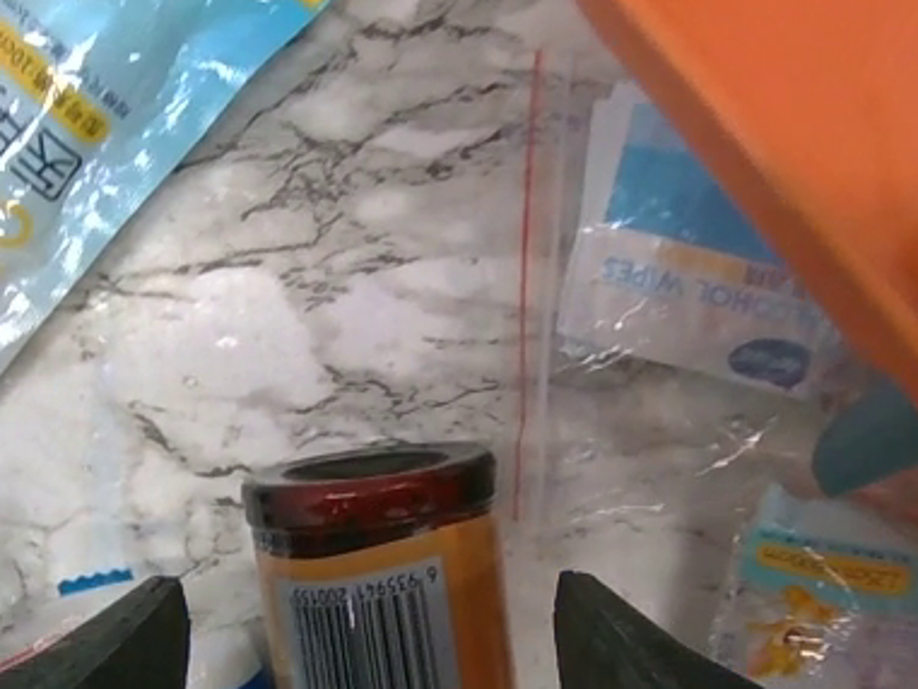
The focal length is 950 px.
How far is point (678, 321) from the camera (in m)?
0.176
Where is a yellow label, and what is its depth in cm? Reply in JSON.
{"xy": [851, 572], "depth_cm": 17.0}
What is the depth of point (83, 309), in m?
0.186
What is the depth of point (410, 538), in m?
0.148
